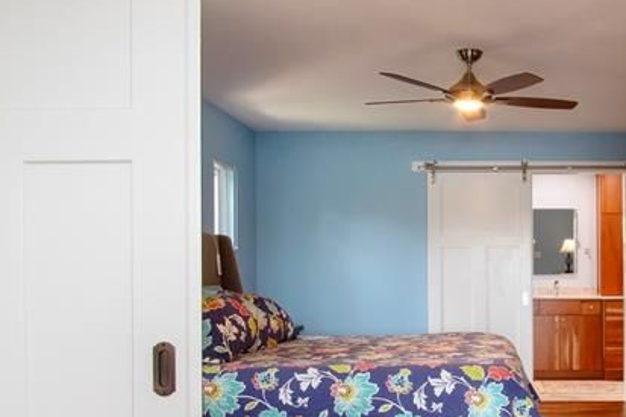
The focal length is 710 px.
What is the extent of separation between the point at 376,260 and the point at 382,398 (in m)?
3.36

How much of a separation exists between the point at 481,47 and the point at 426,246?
263 cm

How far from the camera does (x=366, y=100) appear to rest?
17.6ft

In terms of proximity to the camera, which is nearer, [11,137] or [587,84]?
[11,137]

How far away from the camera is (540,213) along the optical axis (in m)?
8.13

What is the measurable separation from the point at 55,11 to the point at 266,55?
253cm

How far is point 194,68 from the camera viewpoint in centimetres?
189

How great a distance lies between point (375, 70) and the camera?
4.57 m

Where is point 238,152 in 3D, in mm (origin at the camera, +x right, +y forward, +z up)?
(-539, 6248, 432)

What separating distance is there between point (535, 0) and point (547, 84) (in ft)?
4.92

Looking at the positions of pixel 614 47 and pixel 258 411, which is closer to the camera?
pixel 258 411

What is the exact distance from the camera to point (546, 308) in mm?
7510

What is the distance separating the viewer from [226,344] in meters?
3.62

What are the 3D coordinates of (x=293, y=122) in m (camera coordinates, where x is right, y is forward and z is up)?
(-0.11, 6.19, 0.69)

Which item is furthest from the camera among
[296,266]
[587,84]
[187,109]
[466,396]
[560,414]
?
[296,266]

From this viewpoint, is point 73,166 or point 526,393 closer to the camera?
point 73,166

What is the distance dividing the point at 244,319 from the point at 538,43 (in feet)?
7.14

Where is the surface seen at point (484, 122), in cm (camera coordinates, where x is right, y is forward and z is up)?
(146, 600, 74)

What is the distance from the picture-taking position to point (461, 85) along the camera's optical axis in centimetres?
390

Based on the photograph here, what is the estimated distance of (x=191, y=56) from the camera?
6.15ft

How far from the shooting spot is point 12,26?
6.49ft

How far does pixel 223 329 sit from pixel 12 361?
1.77 meters

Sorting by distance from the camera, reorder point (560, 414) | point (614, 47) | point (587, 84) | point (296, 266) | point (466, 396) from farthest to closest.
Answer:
point (296, 266), point (560, 414), point (587, 84), point (614, 47), point (466, 396)
